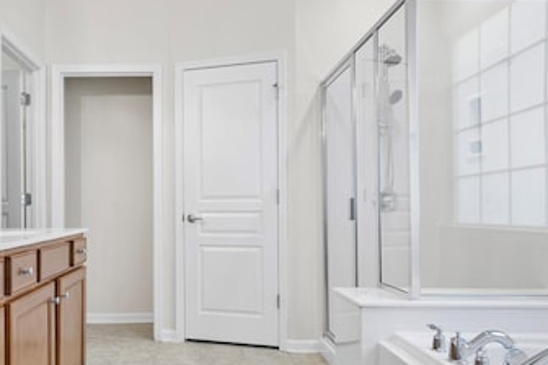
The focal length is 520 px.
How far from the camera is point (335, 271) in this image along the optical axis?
3.19 metres

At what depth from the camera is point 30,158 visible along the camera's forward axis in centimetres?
321

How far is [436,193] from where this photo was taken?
2396 millimetres

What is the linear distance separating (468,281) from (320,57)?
1.78m

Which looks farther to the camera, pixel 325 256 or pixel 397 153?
pixel 325 256

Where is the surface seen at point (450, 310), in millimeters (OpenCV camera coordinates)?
(651, 484, 2051)

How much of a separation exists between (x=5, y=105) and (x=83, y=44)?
0.98m

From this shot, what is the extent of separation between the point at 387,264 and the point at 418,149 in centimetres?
54

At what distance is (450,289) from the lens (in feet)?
7.23

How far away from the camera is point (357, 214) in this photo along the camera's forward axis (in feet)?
9.43

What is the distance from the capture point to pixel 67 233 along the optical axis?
2165 mm

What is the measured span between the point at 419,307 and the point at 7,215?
223cm

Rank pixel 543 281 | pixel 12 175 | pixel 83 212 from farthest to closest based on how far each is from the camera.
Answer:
pixel 83 212, pixel 12 175, pixel 543 281

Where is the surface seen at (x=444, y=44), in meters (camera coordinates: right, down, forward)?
(0.75, -0.62, 2.49)

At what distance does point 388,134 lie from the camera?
245 centimetres

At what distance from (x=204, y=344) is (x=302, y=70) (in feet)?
6.38

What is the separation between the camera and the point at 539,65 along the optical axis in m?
2.43

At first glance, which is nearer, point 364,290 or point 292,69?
point 364,290

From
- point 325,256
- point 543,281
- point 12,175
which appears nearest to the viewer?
point 543,281

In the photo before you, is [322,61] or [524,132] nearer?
[524,132]

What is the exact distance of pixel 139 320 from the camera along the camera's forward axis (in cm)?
413

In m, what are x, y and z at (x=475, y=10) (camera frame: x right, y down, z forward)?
(0.83, -0.72, 2.36)

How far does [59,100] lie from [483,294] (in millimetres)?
2870
